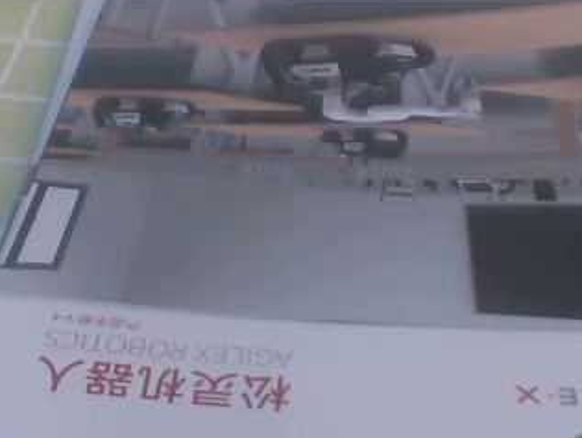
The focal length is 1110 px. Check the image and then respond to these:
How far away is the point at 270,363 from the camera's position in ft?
0.953

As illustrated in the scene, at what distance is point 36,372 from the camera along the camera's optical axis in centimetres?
28.2

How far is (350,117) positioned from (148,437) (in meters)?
0.153

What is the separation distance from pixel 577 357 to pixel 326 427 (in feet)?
0.232

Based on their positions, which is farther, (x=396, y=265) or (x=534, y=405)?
(x=396, y=265)

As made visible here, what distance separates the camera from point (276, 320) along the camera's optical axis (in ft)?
0.994

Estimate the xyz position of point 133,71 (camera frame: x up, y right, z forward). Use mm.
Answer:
(53, -56, 401)

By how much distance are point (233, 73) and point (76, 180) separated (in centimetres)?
8.3

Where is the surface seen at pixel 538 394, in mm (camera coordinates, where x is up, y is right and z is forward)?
(-45, 63, 285)

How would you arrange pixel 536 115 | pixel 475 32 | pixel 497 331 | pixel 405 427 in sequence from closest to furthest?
pixel 405 427 < pixel 497 331 < pixel 536 115 < pixel 475 32

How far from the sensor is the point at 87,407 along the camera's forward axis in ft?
0.901

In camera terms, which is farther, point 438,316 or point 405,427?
point 438,316

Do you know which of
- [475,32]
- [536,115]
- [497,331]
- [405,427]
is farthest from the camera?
[475,32]

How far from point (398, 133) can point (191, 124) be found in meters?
0.069

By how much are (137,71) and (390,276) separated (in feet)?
0.446

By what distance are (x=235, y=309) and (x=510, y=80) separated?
15.1 centimetres

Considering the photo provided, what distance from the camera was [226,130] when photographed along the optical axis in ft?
1.226

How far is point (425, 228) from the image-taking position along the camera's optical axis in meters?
0.336

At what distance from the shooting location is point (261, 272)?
0.318 metres

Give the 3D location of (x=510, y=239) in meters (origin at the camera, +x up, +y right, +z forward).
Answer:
(-0.006, 0.064, 0.333)

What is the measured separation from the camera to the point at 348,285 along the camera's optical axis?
315 mm

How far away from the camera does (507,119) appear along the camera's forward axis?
0.382 meters

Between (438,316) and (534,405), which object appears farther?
(438,316)
